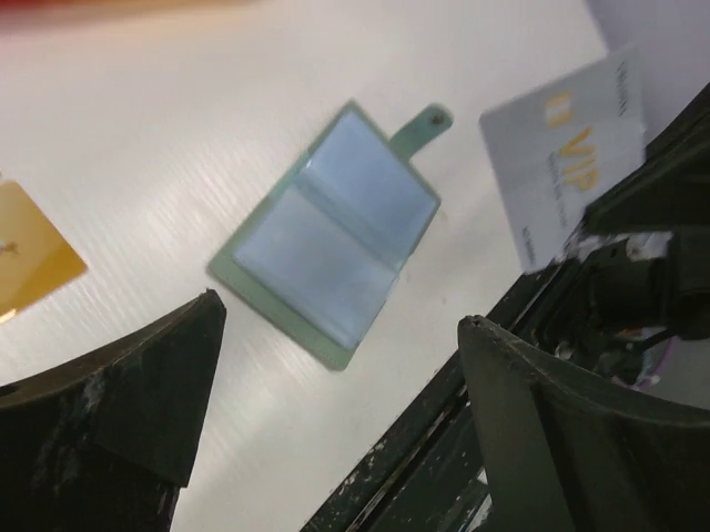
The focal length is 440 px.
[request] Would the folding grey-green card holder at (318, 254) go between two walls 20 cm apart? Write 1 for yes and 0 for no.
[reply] 1
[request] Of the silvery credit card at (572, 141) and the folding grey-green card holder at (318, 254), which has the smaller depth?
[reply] The silvery credit card
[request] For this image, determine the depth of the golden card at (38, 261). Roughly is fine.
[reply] Approximately 0.20 m
